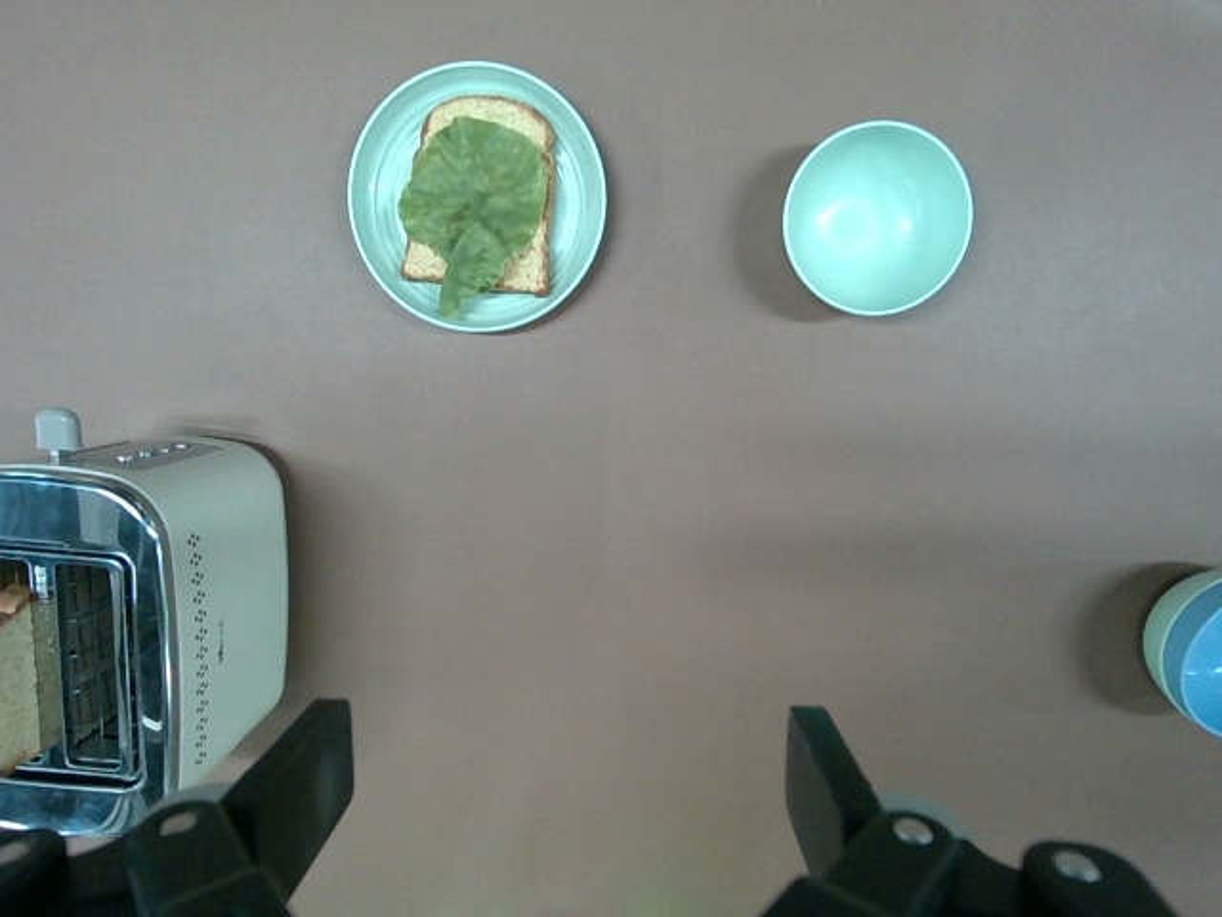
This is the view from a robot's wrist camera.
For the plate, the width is 198mm.
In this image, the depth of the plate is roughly 567mm.
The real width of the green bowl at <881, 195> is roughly 136mm.
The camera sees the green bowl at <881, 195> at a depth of 563mm.
